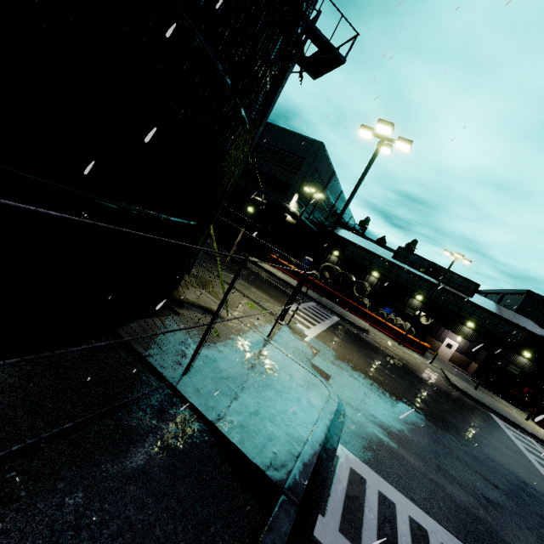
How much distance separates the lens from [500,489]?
30.5 feet

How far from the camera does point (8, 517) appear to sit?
110 inches

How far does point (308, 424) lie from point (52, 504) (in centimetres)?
504

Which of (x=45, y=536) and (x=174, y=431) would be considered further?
(x=174, y=431)

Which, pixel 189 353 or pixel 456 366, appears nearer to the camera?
pixel 189 353

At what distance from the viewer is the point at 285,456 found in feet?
17.4

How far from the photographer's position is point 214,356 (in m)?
7.35

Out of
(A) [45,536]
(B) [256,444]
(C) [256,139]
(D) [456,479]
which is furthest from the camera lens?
(C) [256,139]

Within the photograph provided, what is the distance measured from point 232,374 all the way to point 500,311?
4062cm

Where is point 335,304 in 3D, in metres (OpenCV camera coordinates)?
(6.76, 3.49, 29.03)

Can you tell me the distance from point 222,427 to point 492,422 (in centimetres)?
2041

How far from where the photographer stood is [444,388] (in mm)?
19438

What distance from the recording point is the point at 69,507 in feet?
10.2

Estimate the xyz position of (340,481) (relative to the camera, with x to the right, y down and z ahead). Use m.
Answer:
(1.46, 4.48, 5.82)

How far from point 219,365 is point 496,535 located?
8159 mm

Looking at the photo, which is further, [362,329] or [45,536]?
[362,329]

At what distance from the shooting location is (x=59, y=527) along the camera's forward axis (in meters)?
2.92

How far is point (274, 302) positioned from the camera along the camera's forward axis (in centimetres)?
1764

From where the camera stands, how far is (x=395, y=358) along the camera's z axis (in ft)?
67.6

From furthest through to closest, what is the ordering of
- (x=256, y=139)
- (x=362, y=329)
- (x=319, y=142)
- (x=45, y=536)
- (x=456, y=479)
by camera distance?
1. (x=319, y=142)
2. (x=362, y=329)
3. (x=256, y=139)
4. (x=456, y=479)
5. (x=45, y=536)

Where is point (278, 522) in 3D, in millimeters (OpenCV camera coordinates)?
(94, 3678, 3996)

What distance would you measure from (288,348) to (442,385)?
624 inches

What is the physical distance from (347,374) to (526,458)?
1116cm
